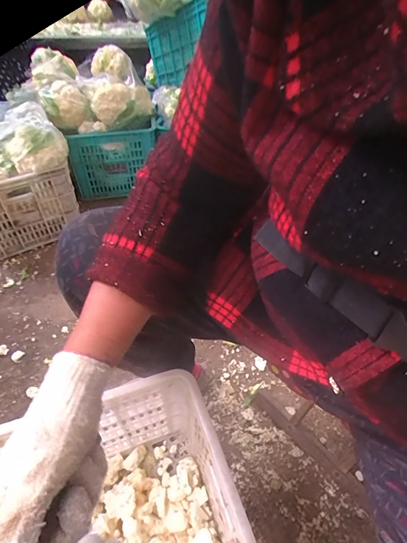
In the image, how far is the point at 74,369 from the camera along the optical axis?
26.5cm

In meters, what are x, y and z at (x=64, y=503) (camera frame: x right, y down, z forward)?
(-0.101, 0.168, 0.229)

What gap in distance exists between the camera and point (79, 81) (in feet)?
3.51

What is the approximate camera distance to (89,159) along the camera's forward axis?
116.8 centimetres

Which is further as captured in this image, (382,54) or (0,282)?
(0,282)

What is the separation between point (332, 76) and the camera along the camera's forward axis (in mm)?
156

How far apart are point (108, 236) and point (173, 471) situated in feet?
1.75

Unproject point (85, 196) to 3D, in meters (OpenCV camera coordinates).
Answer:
(-0.443, -0.280, 1.185)

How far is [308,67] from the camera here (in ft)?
0.52

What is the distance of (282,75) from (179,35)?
1.09 meters

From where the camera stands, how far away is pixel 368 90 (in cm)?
14.8

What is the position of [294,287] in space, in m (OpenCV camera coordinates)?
(0.073, 0.013, 0.253)

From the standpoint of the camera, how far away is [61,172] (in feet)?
3.41

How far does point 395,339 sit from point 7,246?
1251 millimetres

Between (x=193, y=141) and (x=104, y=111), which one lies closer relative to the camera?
(x=193, y=141)

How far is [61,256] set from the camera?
38.4 cm

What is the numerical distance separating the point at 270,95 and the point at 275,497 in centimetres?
71.0

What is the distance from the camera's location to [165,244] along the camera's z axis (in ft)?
1.07

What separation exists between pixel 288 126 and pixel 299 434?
0.68m

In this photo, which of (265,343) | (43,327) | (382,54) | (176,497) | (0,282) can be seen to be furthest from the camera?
(0,282)

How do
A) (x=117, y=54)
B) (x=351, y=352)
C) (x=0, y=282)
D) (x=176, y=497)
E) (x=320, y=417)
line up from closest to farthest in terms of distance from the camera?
1. (x=351, y=352)
2. (x=176, y=497)
3. (x=320, y=417)
4. (x=0, y=282)
5. (x=117, y=54)

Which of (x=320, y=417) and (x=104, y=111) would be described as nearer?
(x=320, y=417)

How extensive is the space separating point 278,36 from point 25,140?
3.400 feet
